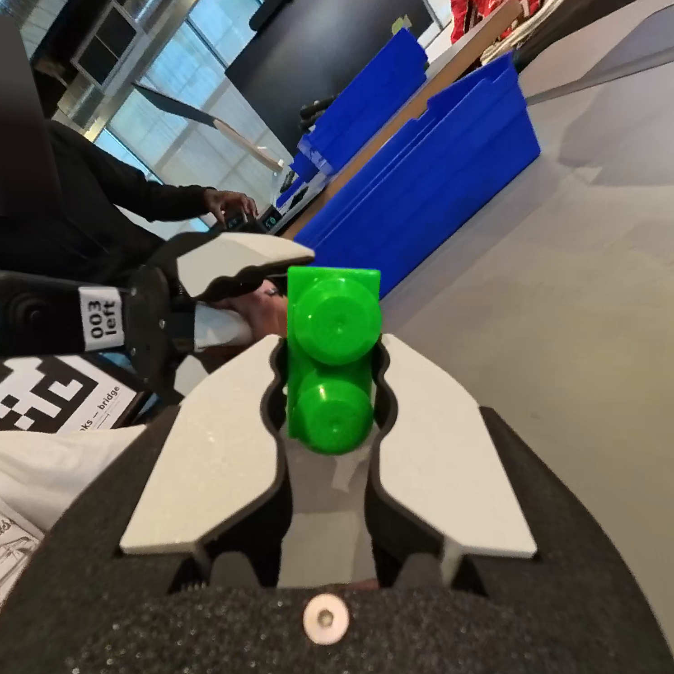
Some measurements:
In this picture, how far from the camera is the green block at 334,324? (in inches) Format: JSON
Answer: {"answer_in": 4.2}
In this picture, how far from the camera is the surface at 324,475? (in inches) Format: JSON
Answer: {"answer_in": 11.2}
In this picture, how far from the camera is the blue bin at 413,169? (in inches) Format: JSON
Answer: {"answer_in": 15.5}
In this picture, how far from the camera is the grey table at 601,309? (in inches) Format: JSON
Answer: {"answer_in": 8.5}
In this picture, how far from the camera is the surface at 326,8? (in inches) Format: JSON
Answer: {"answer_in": 130.5}
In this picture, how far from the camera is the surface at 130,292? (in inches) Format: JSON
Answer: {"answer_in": 9.7}
